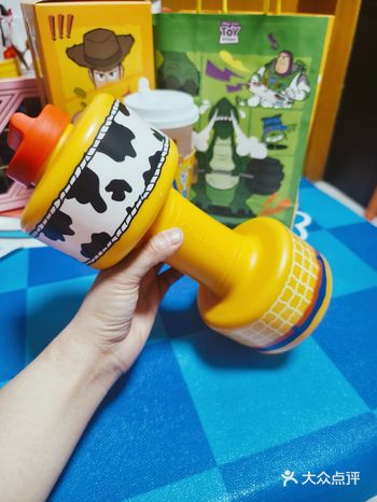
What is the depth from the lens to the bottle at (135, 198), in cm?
26.9
